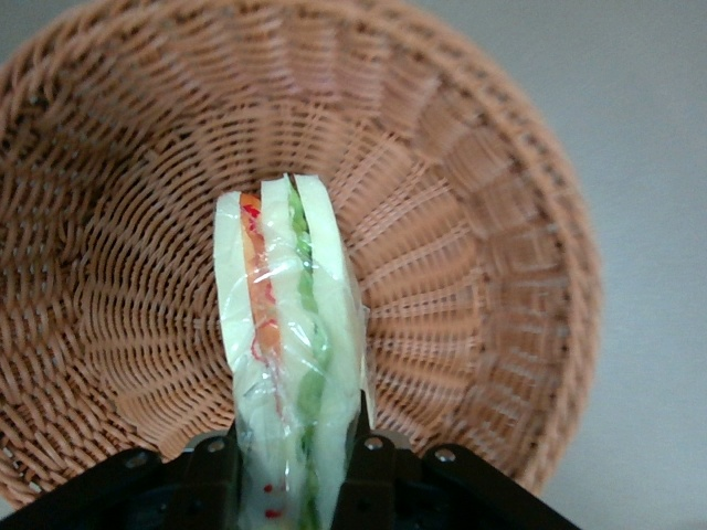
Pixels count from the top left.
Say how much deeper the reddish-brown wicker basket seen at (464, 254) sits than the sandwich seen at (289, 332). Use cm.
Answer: 8.0 cm
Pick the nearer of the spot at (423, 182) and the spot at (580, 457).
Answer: The spot at (423, 182)
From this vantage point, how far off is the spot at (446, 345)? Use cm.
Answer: 22.5 cm
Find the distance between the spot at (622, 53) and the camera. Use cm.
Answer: 20.7 cm
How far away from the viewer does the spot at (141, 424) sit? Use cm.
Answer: 23.8 cm
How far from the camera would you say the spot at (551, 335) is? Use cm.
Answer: 19.1 cm
